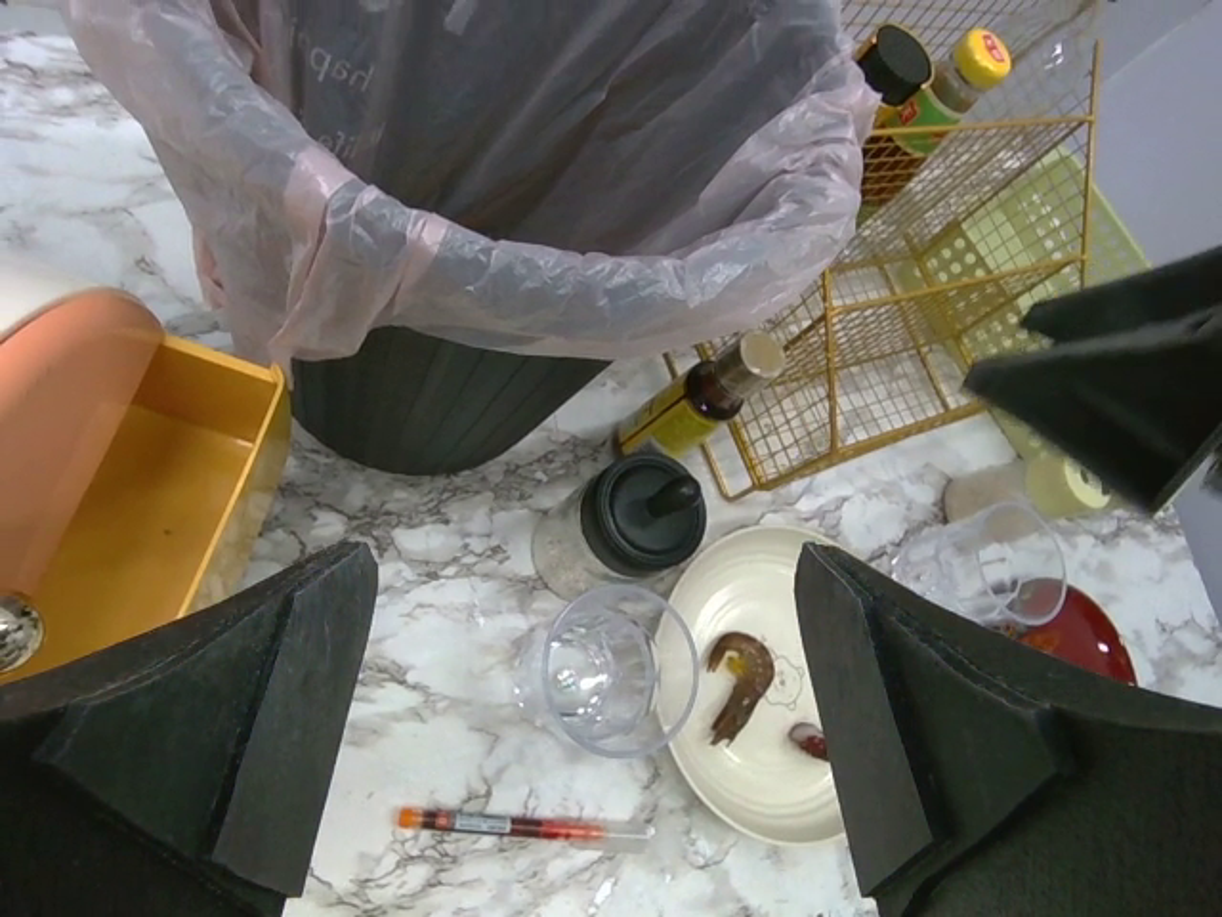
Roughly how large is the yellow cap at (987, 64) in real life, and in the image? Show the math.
Actual size ≈ 3.1 cm
Edges: (963, 40), (1002, 79)
Size in the image = √((1002 - 963)² + (79 - 40)²) = 55 px
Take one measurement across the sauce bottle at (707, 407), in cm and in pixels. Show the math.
Actual size ≈ 3.4 cm
Edges: (683, 376), (720, 425)
Size in the image = √((720 - 683)² + (425 - 376)²) = 61 px
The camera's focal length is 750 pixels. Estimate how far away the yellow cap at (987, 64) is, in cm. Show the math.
Depth = focal length × actual size / size in the image = 750 × 3.1 / 55 = 42.3 cm
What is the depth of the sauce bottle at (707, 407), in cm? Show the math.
Depth = focal length × actual size / size in the image = 750 × 3.4 / 61 = 41.8 cm
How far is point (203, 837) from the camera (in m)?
0.088
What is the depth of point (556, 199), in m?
0.451
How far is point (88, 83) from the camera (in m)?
0.443
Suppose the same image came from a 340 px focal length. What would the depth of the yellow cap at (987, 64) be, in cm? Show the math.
Depth = focal length × actual size / size in the image = 340 × 3.1 / 55 = 19.2 cm
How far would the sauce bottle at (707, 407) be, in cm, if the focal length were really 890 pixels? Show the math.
Depth = focal length × actual size / size in the image = 890 × 3.4 / 61 = 49.6 cm
